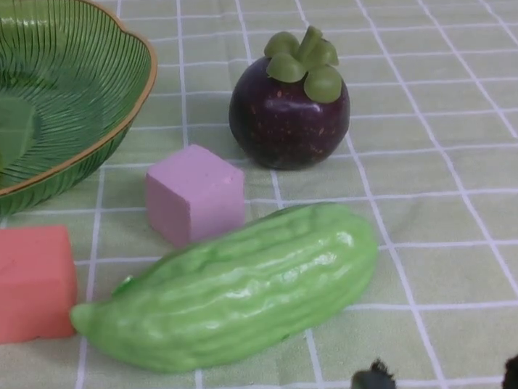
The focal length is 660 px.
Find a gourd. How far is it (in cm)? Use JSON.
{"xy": [247, 288], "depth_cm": 24.7}
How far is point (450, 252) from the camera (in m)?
0.318
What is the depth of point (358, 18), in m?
0.509
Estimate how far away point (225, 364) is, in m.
0.272
